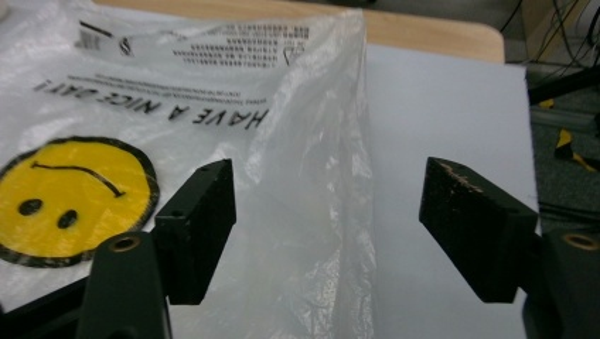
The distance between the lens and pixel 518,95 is 0.226 m.
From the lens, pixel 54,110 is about 0.240 m away.
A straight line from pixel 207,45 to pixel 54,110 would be 0.134 m long.
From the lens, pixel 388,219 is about 0.170 m away.
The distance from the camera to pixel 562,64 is 1.160 m.
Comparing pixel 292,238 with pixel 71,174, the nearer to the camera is pixel 292,238.
